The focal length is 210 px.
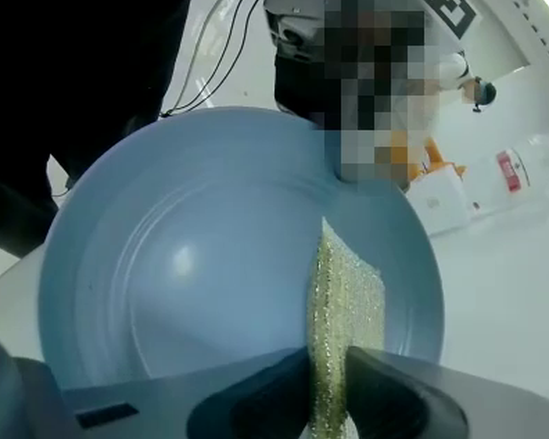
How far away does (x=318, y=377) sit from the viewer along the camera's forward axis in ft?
0.270

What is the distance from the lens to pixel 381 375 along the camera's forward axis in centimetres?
5.9

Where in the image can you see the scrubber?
[343, 302]

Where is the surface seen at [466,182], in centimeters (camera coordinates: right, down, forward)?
(89.6, -21.1, 73.7)

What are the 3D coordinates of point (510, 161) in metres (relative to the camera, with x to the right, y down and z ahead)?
(0.974, -0.296, 0.532)

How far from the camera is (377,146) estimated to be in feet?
0.418

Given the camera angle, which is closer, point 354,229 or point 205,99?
point 354,229

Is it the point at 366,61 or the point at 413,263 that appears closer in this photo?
the point at 366,61

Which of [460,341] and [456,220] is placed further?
[456,220]

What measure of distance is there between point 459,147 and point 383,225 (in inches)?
136.33

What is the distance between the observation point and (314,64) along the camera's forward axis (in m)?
0.156

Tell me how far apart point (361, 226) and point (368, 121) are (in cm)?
7.9

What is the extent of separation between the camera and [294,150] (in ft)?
0.493

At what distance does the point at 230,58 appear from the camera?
1526 millimetres

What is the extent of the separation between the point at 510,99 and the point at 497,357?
3509 millimetres

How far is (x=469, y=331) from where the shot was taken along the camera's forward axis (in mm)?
302

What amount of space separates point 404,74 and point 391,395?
17.6 centimetres

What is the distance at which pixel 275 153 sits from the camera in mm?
149
